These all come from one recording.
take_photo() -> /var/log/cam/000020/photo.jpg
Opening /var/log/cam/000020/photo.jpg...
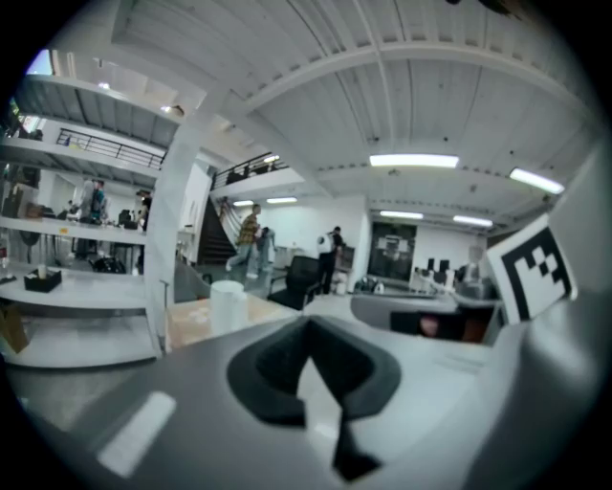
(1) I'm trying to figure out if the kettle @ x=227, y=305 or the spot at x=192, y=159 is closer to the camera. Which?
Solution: The kettle @ x=227, y=305
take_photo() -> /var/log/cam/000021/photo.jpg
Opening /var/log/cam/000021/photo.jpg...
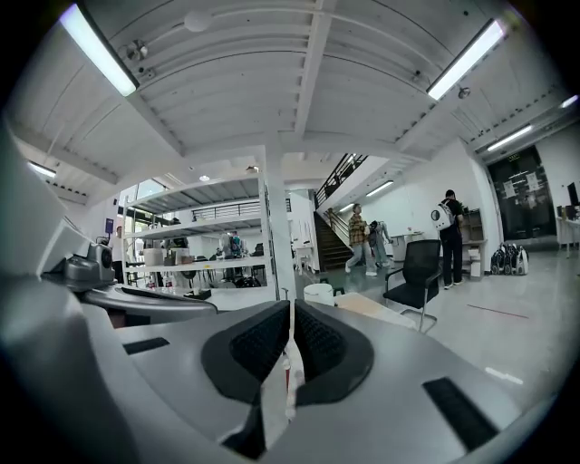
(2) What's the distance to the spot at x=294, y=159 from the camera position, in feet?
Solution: ~23.6 feet
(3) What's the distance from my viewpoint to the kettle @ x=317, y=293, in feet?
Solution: ~1.8 feet
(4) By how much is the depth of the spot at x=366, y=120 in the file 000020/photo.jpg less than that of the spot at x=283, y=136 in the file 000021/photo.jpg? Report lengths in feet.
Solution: 1.3 feet
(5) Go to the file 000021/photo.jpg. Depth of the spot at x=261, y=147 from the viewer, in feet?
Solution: ~6.0 feet
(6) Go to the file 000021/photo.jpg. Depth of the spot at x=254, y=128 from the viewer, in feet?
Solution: ~5.6 feet
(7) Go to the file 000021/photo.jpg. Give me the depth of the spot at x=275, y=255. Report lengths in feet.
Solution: ~5.5 feet
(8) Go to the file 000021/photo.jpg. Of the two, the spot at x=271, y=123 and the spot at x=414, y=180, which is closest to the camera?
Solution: The spot at x=271, y=123
